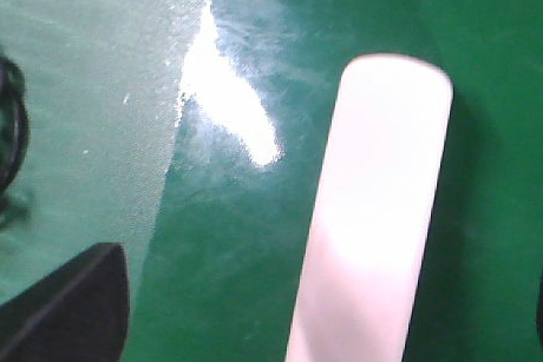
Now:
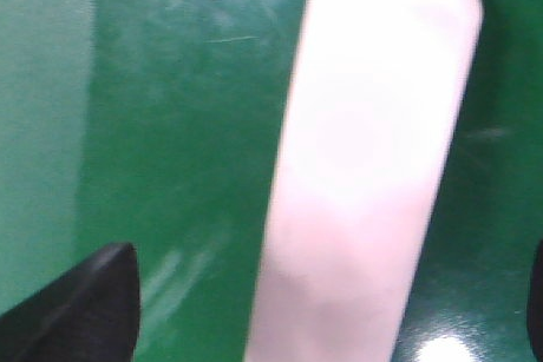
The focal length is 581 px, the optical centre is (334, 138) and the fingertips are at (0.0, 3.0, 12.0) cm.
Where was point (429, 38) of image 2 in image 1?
[418, 106]
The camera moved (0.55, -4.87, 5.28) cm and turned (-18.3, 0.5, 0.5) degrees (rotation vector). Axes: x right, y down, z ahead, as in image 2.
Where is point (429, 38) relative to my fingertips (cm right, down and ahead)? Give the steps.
Match in image 1: (418, 106)
Lens distortion: small
Without the rotation = (418, 106) rotated by (18.3, -0.5, -0.5) degrees = (418, -91)
Shift in y = -91 - 38 = -129 px
Pixels from centre = -91 - 138 = -229 px
Depth = (focal length * move down - pixels from centre * move ahead) / shift = (581 * (-4.87) - (-229) * 5.28) / (-129) = (-2829.47 - (-1209.12)) / (-129) = -1620.35 / (-129) = 12.6 cm
Right of the camera = (x - centre x) * depth / focal length = (429 - 334) * 12.6 / 581 = 2.1 cm
Down from the camera = (y - centre y) * depth / focal length = (38 - 138) * 12.6 / 581 = -2.2 cm
From the fingertips = (right, down, depth) - fingertips = (2.1, -2.2, 12.6) - (0.0, 3.0, 12.0) = (2.1, -5.2, 0.6) cm
Is that point where the fingertips would close? no
